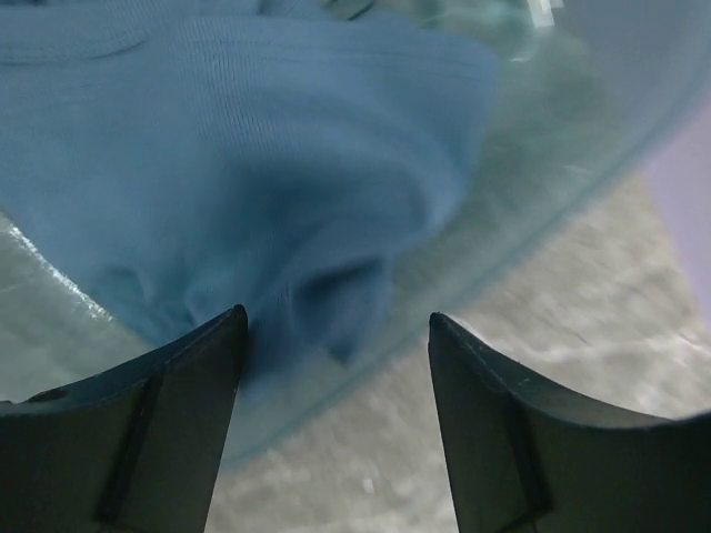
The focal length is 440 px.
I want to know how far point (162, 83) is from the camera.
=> 0.164 meters
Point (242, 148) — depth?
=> 0.167 meters
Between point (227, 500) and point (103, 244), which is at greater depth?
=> Point (227, 500)
